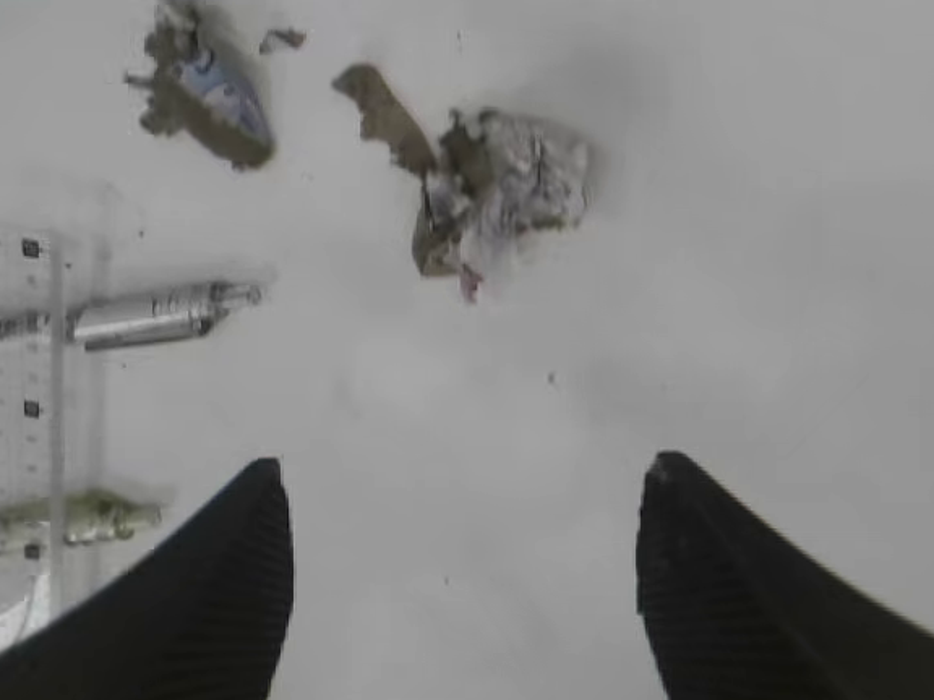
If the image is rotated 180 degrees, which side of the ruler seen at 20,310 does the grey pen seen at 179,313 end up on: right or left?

left

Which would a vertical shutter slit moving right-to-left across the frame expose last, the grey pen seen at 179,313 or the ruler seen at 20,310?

the ruler

